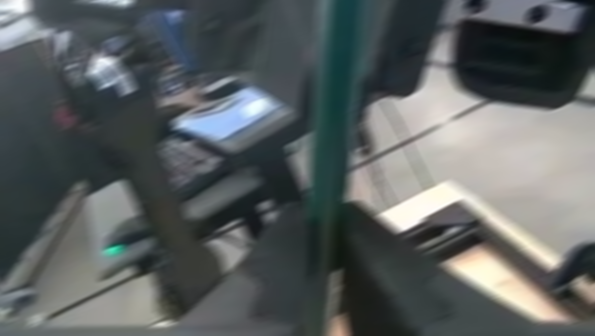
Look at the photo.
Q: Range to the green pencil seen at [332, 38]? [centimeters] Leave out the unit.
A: 7.8
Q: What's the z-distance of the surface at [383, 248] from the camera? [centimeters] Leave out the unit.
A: 8.3
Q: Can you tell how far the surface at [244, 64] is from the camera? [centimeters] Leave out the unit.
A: 14.2
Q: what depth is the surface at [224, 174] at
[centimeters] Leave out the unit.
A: 108.5
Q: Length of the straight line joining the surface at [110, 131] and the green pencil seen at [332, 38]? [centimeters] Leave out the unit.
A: 44.1
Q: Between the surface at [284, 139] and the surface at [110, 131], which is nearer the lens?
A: surface at [110, 131]
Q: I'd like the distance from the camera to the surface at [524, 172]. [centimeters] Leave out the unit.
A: 236.4
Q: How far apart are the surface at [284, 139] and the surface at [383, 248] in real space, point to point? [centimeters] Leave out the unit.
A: 95.8
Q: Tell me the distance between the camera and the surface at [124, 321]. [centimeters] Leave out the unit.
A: 258.8
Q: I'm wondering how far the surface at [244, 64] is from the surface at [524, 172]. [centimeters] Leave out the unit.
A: 246.1
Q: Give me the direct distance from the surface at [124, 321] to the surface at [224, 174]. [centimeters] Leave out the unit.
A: 183.8
